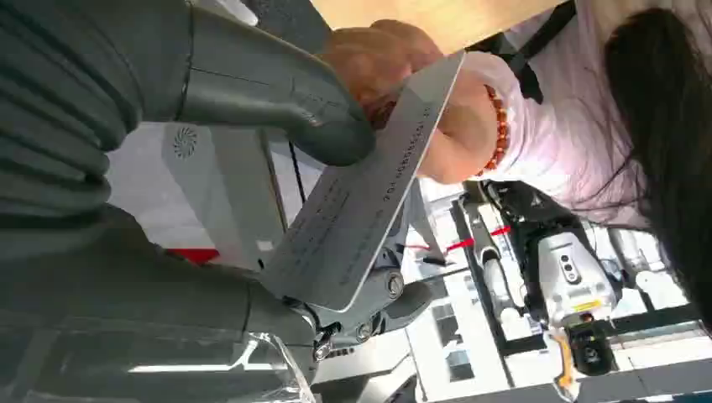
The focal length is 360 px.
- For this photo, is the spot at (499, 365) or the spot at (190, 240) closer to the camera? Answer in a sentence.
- The spot at (499, 365) and the spot at (190, 240) differ in depth, and the closer of them is the spot at (190, 240).
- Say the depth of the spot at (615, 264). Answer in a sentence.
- As far as I can tell, the spot at (615, 264) is 5.2 feet from the camera.
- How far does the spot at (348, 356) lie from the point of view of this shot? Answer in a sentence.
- In this image, the depth of the spot at (348, 356) is roughly 16.3 feet.
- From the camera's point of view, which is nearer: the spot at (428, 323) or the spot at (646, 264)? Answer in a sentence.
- Comparing the spot at (428, 323) with the spot at (646, 264), the nearer to the camera is the spot at (646, 264).
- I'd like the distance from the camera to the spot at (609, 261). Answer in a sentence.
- The distance from the camera to the spot at (609, 261) is 5.3 feet.
